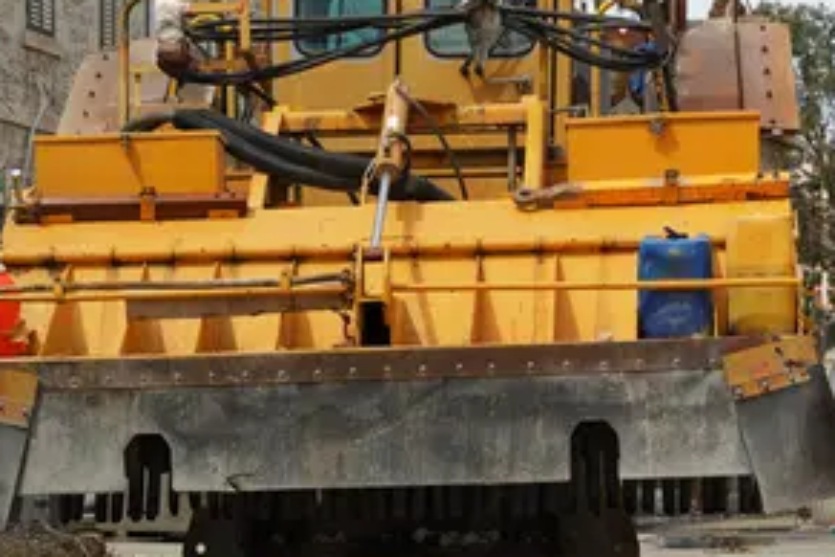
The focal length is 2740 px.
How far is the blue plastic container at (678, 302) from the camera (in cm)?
1049.2
